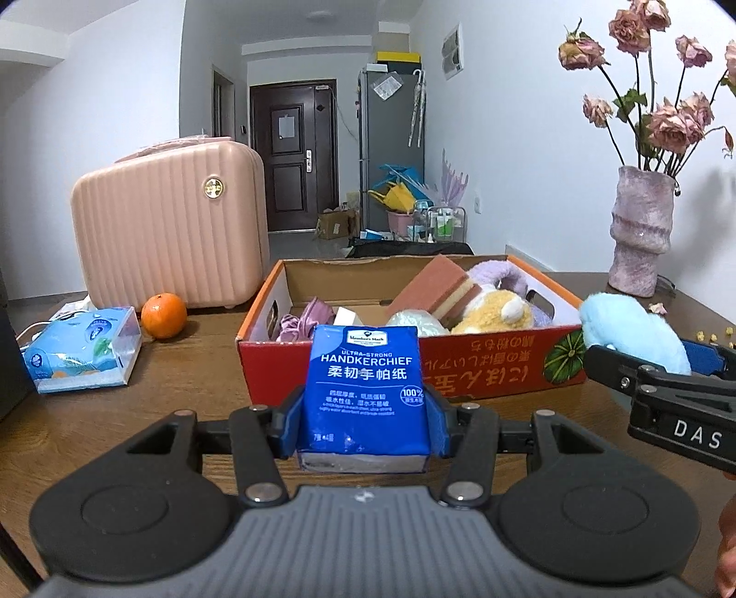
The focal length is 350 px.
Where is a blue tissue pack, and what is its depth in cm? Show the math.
Position in the image: (366, 391)
Opposite edges: (305, 389), (423, 392)
Apparent size = √((423 - 305)² + (392 - 389)²) = 118 px
Physical size ≈ 4.9 cm
Distance = focal length × physical size / apparent size = 350 × 4.9 / 118 = 14.5 cm
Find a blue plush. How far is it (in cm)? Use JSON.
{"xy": [630, 331], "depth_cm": 14.2}
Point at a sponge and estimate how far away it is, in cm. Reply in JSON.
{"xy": [442, 283], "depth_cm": 34.4}
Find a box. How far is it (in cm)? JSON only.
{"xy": [483, 364], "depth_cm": 26.7}
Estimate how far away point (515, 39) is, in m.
1.049
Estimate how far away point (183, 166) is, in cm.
37.1
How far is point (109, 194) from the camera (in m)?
0.363
